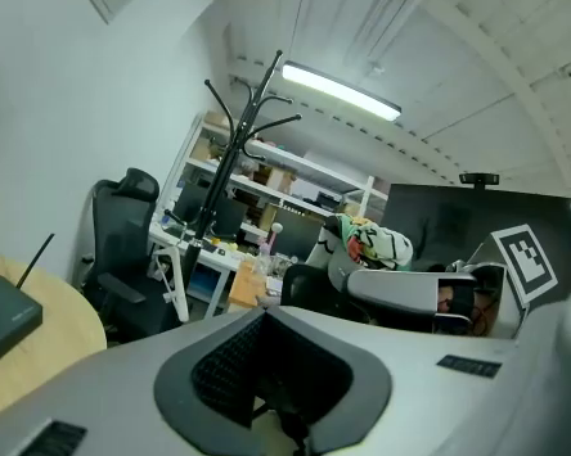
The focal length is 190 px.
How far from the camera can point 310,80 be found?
1.47 metres

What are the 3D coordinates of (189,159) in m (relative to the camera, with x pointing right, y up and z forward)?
(-0.989, 0.696, 1.773)

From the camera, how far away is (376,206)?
2.52m

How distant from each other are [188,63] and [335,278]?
1.82m

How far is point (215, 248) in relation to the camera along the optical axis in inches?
60.40

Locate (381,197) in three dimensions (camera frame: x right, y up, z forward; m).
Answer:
(1.105, 0.336, 2.104)

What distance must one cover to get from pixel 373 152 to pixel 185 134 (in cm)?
265.1

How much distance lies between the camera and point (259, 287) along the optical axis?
3.800 feet

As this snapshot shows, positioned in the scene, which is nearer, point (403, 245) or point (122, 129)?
point (403, 245)

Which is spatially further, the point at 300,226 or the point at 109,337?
the point at 300,226

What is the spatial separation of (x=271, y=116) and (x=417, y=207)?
2259mm

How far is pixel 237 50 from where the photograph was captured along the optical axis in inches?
68.78

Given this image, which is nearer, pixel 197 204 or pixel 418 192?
pixel 418 192

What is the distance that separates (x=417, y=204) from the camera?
1156 millimetres

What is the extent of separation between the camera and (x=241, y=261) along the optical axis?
154.8cm

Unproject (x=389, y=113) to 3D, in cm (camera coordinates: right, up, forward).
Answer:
(101.4, 106.3, 155.5)

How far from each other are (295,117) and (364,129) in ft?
8.41

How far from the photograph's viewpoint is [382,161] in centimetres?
278.9

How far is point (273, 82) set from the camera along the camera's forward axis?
2.21 meters

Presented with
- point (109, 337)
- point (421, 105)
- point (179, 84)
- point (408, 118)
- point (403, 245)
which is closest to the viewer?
point (403, 245)

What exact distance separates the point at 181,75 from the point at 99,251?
1414 mm

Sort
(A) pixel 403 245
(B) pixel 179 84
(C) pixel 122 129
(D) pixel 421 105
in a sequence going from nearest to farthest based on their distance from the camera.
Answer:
(A) pixel 403 245
(C) pixel 122 129
(B) pixel 179 84
(D) pixel 421 105

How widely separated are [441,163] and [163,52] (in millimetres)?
3722
